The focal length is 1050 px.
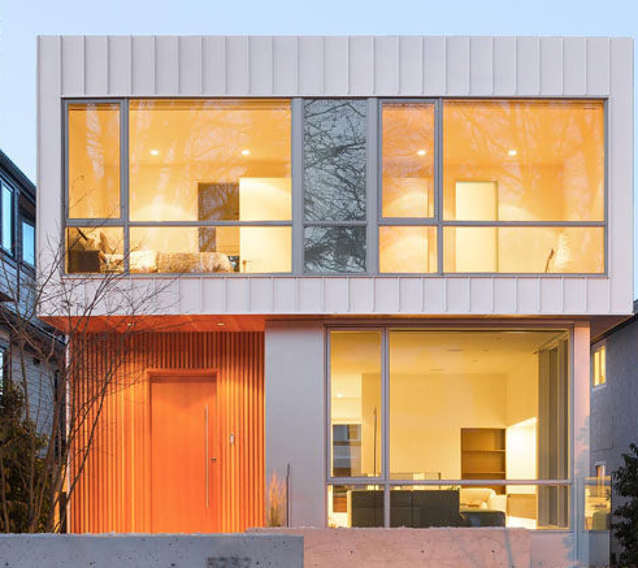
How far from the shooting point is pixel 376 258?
11.8 metres

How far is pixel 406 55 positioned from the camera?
1195 cm

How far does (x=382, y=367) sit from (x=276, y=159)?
2.67 metres

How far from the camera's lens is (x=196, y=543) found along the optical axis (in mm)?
6692

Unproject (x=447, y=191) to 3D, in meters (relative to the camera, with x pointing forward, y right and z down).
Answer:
(11.94, 1.46, -1.04)

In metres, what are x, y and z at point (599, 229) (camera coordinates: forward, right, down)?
(11.81, 3.17, -0.62)

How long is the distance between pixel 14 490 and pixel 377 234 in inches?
184

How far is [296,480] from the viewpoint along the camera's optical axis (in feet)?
38.7

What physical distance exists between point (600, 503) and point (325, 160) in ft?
16.7

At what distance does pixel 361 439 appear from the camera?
39.3 ft

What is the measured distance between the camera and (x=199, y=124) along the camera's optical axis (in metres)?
12.2

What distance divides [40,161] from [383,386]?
4605 mm

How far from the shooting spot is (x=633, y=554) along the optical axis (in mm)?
14004

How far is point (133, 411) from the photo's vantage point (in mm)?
13069

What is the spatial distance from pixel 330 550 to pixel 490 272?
15.1ft

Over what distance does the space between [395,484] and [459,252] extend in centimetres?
273

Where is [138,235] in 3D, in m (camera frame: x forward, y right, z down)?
(11.97, -2.02, -0.53)

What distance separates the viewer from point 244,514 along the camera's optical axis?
42.5 feet
